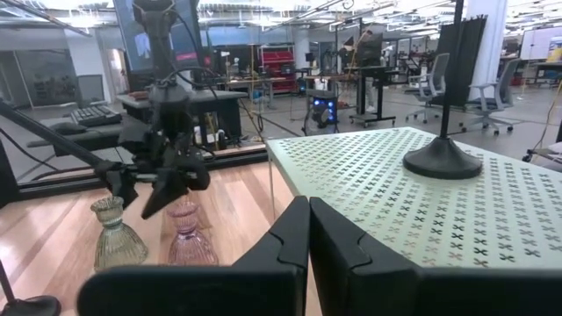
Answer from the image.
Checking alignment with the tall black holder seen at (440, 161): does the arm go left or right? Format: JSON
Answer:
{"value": "right"}
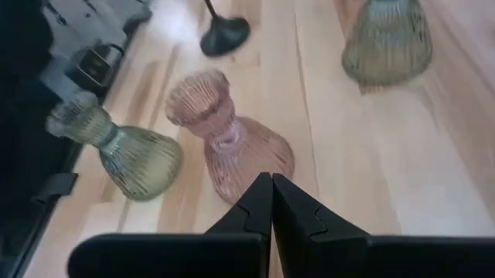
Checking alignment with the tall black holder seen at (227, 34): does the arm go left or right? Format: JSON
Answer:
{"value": "left"}
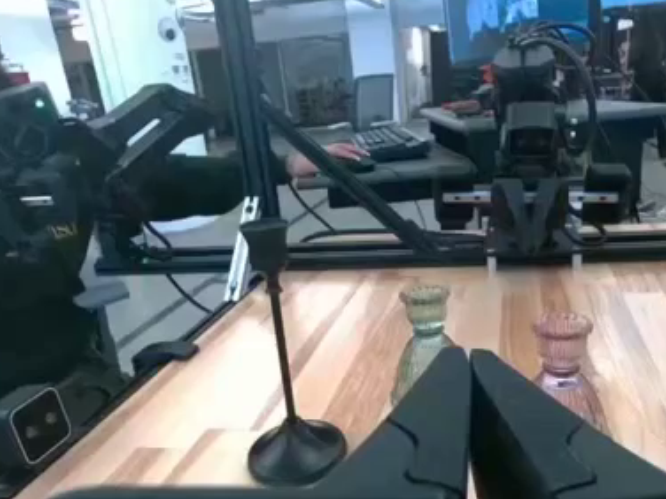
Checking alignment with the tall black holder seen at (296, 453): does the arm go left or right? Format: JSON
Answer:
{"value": "left"}
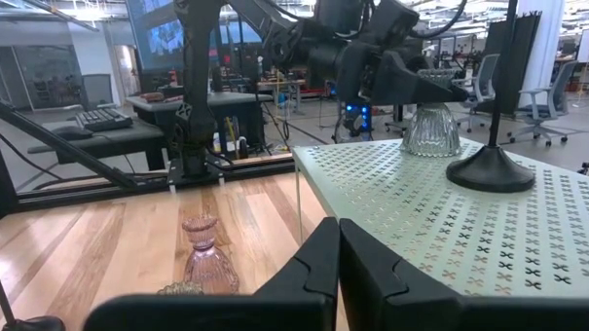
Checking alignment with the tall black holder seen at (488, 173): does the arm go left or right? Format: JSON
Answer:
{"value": "right"}
